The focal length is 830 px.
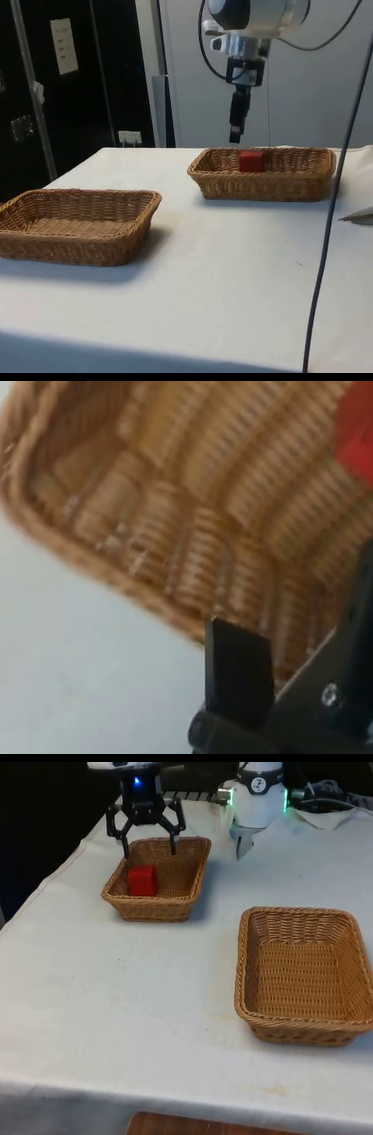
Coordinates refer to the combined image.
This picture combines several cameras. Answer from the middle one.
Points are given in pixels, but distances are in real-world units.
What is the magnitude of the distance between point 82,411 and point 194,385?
48mm

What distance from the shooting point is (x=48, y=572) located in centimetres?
42.4

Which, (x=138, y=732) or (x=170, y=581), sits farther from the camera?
(x=138, y=732)

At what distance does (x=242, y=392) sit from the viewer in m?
0.334

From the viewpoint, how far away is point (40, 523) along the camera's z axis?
323mm

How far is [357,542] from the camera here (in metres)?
0.361

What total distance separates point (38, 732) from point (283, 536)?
0.218 metres

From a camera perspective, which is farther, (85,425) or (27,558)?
(27,558)

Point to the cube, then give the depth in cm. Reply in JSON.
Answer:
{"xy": [368, 437], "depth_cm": 27.2}

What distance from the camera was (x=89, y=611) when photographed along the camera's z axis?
0.433m

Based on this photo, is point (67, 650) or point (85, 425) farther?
point (67, 650)

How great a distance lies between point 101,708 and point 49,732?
0.143 feet

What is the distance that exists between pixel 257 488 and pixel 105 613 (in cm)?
12.0

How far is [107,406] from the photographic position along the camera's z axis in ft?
1.095

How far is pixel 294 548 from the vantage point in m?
0.370

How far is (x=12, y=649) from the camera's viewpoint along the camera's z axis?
1.512 ft

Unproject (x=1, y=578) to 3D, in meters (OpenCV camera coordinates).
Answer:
(-0.094, 0.006, 0.431)

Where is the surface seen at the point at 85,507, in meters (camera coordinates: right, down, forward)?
(-0.041, -0.024, 0.339)
